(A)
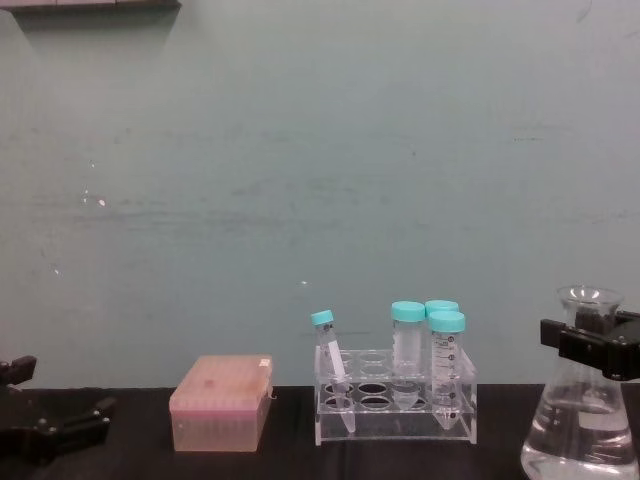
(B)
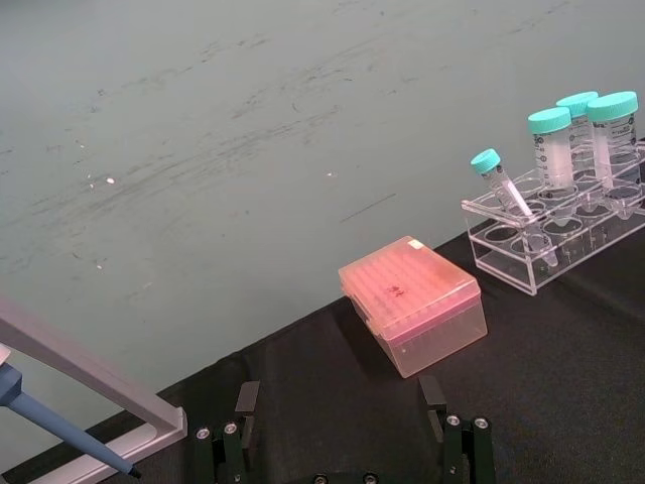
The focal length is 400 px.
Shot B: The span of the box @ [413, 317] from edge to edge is 9.0 centimetres.
